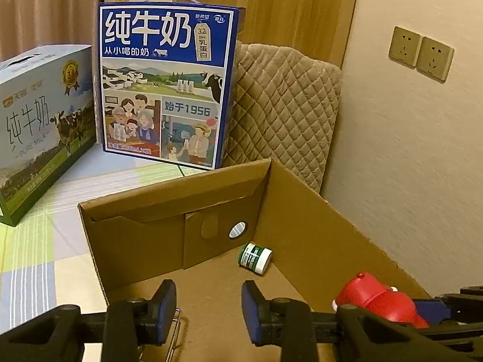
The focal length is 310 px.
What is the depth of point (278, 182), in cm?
34.1
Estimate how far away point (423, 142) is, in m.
0.603
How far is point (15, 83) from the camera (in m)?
0.320
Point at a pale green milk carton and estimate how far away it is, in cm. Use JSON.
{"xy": [20, 131], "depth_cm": 36.2}
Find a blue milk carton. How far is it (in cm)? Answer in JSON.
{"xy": [165, 85], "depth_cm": 46.2}
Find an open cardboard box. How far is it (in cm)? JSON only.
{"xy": [322, 230], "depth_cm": 29.8}
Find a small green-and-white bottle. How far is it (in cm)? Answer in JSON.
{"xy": [255, 259], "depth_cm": 36.6}
